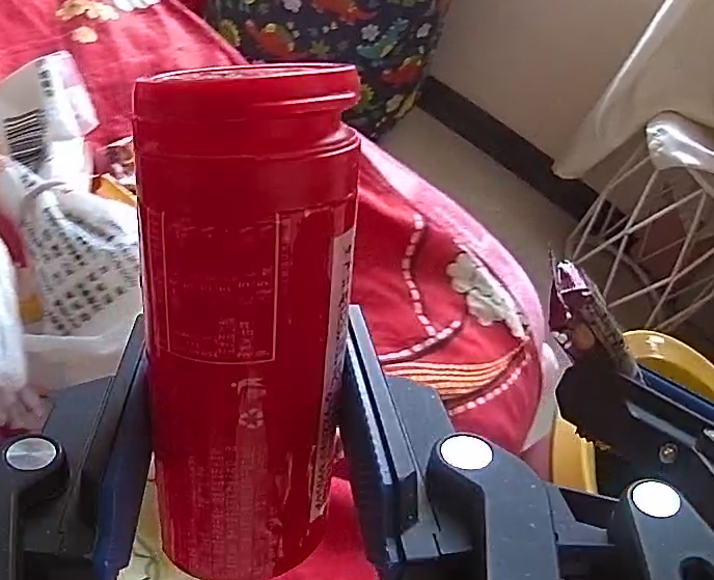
Prompt: If I'm looking through this camera, how far away is the upright red tube at (247,312)? A rough figure will do. Reply in plain English.
Response: The upright red tube at (247,312) has a depth from the camera of 9 cm.

Prompt: Out of pixel (681,371) and the crumpled white printed bag at (55,240), which one is the farther away? Reply in plain English.
Response: Seen from the camera, of pixel (681,371) and the crumpled white printed bag at (55,240) the further one is pixel (681,371).

Prompt: How far does the camera sit from pixel (377,283)? A rough figure will do. Reply in plain English.
Response: Judging by eye, pixel (377,283) is 37 cm from the camera.

Prompt: Which lies at a shorter distance from the camera: pixel (55,545) or pixel (283,550)? Reply in plain English.
Response: Between pixel (55,545) and pixel (283,550), the one closer to the camera is pixel (55,545).

Prompt: How far off is pixel (167,49) from whoever took this picture? A rough figure will do. Reply in plain English.
Response: The distance from the camera to pixel (167,49) comes out to 41 cm.

Prompt: Pixel (217,476) or pixel (624,216): which one is nearer the camera? Reply in plain English.
Response: In the depth comparison of pixel (217,476) and pixel (624,216), the closer one is pixel (217,476).

